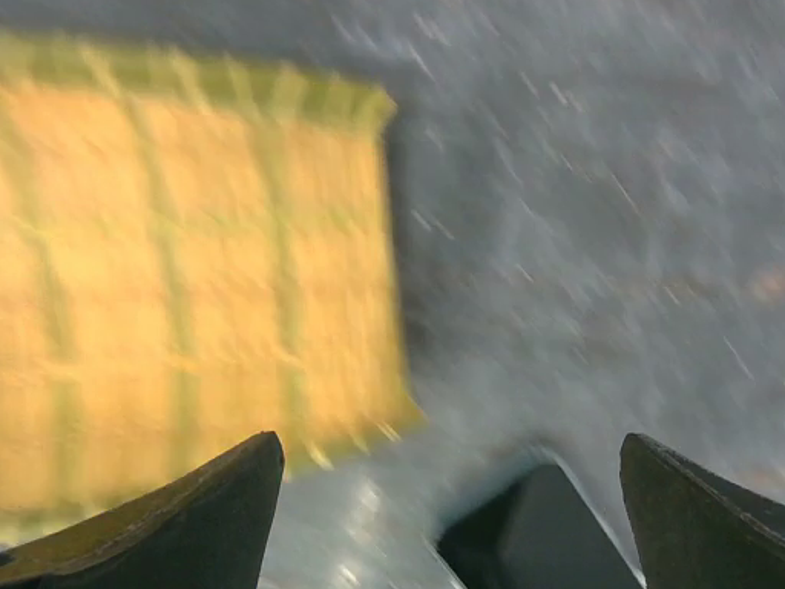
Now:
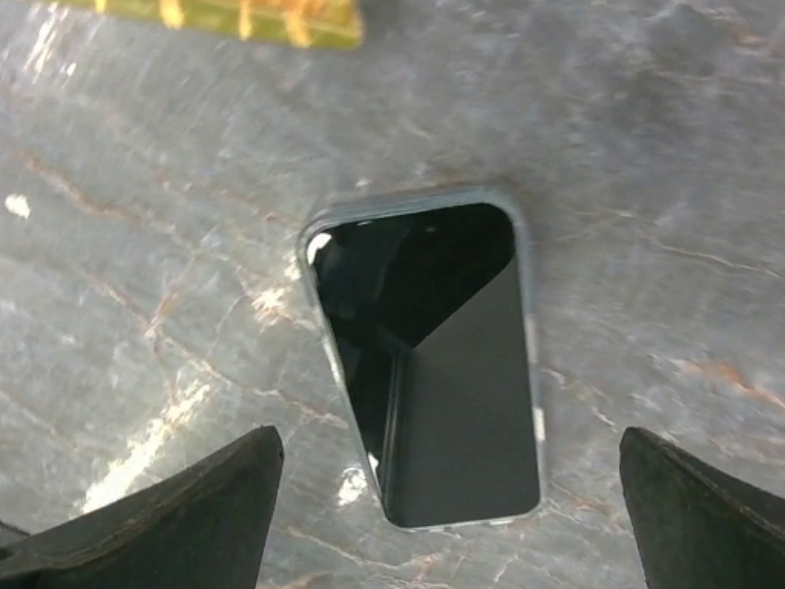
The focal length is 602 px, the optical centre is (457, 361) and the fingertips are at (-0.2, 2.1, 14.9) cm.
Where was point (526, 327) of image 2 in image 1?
[601, 523]
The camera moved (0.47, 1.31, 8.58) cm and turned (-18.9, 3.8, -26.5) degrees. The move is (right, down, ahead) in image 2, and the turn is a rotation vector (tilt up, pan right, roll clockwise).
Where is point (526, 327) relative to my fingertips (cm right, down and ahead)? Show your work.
Match in image 1: (601, 523)
Lens distortion: small
Corrected for the turn = (601, 523) rotated by (18.9, -3.8, 26.5) degrees = (517, 362)
Shift in y = 362 - 327 = 35 px
Pixels from centre = 362 - 361 = 1 px
Depth = (focal length * move down - pixels from centre * move ahead) / shift = (602 * 1.31 - 1 * 8.58) / 35 = (788.62 - 8.58) / 35 = 780.04 / 35 = 22.3 cm
Right of the camera = (x - centre x) * depth / focal length = (526 - 457) * 22.3 / 602 = 2.6 cm
Down from the camera = (y - centre y) * depth / focal length = (327 - 361) * 22.3 / 602 = -1.3 cm
From the fingertips = (right, down, depth) - fingertips = (2.6, -1.3, 22.3) - (-0.2, 2.1, 14.9) = (2.8, -3.4, 7.4) cm
Between the fingers? no
